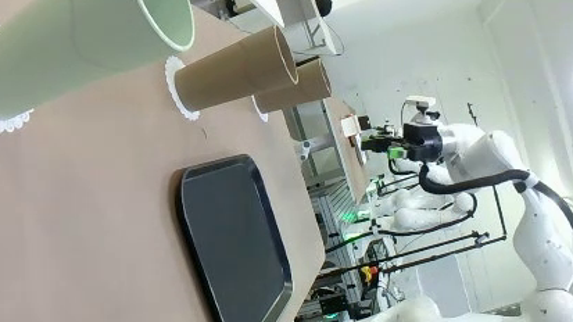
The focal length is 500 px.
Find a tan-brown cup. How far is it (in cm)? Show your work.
Position in the image: (255, 64)
Opposite edges: (227, 47), (241, 97)
Apparent span = sqrt((241 - 227)^2 + (97 - 47)^2) = 52 px
True span: about 7.4 cm
Distance = focal length * true span / apparent span = 500 * 7.4 / 52 = 71.2 cm
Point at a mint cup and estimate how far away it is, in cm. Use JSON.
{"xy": [117, 15], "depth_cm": 25.9}
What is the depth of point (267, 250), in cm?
92.2
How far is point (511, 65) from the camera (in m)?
4.491
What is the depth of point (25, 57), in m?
0.281
